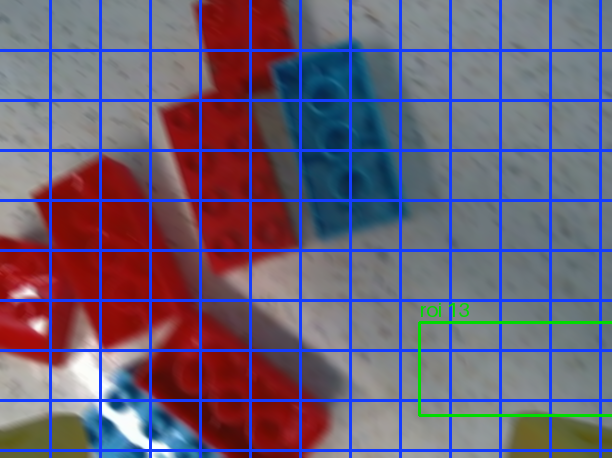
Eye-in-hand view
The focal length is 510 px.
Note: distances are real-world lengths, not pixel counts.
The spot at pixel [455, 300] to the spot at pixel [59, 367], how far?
Approximately 157 millimetres.
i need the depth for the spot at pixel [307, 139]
179 millimetres.
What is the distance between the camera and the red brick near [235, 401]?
173 millimetres or so.
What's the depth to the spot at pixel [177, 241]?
The camera is 199 millimetres from the spot at pixel [177, 241].
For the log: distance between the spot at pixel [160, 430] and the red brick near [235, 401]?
Approximately 29 millimetres.
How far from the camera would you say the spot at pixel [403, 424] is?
The depth is 188 millimetres.
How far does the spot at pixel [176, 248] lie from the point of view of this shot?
The camera is 199 millimetres from the spot at pixel [176, 248].
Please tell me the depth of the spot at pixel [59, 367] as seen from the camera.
198 millimetres, roughly.
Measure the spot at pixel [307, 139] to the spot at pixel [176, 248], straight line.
Looks like 67 millimetres.
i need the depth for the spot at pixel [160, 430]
Maybe 174 millimetres.
